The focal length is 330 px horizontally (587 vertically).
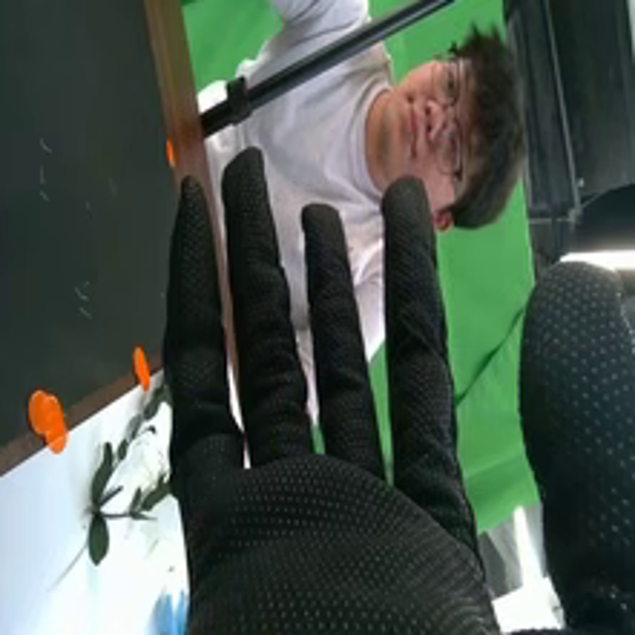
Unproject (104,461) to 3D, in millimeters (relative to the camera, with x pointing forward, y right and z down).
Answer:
(206, -135, 51)

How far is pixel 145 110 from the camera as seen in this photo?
326 mm

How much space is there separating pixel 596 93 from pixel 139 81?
9.422 ft

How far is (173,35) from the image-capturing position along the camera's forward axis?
446 mm

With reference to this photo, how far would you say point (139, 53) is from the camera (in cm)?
33.3

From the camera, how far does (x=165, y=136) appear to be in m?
0.362

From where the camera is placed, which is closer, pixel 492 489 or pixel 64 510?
pixel 64 510

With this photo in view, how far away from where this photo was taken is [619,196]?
202.7 centimetres

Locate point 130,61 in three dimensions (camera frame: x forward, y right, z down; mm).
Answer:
(311, -180, -139)

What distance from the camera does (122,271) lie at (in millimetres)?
250

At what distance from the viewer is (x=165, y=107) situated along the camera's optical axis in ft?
1.230

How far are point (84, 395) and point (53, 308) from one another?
3.3 centimetres

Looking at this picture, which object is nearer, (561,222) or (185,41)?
(185,41)

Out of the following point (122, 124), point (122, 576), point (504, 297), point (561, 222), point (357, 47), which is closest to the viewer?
point (122, 576)

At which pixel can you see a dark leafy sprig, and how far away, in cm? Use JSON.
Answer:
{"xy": [102, 501], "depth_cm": 19.8}

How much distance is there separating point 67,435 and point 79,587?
0.047 meters

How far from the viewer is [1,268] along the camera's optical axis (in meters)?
0.159

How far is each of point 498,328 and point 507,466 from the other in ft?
1.096
